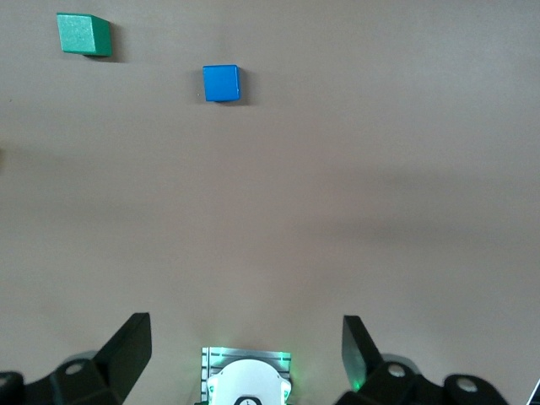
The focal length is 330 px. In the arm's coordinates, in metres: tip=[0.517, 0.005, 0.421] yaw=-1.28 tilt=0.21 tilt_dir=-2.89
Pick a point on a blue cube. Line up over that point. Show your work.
Blue cube: pixel (222, 78)
Going straight down, the gripper lands at: (265, 160)
Gap right in the image ~ -0.059 m
Gap up in the image ~ 0.133 m
Image right, in the arm's axes = (cos(yaw), sin(yaw)) = (cos(-1.28), sin(-1.28)) = (0.287, -0.958)
Image up, in the arm's axes = (-sin(yaw), cos(yaw)) = (0.958, 0.287)
Move = gap right * image right + gap up * image up = -0.059 * (0.287, -0.958) + 0.133 * (0.958, 0.287) = (0.110, 0.095) m
New position = tip + move = (0.517, 0.005) + (0.110, 0.095) = (0.627, 0.100) m
Distance to move = sqrt(0.110**2 + 0.095**2) = 0.145 m
Lined up before moving (within 0.02 m)? 0.145 >= 0.02, so no
